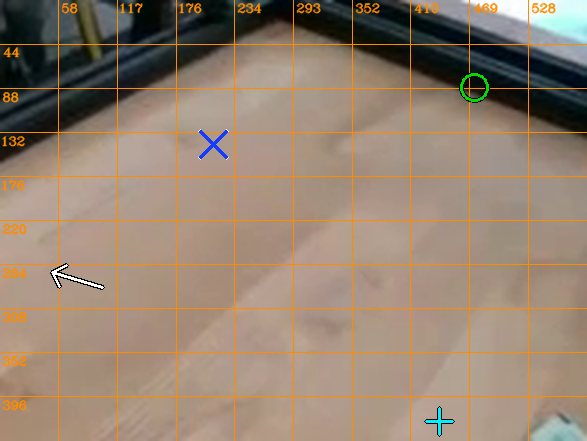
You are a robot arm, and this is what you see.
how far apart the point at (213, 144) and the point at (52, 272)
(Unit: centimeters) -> 16.7
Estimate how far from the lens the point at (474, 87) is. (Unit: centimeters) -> 72.4
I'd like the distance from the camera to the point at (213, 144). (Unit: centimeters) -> 58.0
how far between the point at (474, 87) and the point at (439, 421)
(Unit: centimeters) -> 36.3
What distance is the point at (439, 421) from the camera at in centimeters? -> 41.4
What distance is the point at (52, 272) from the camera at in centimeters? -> 44.1
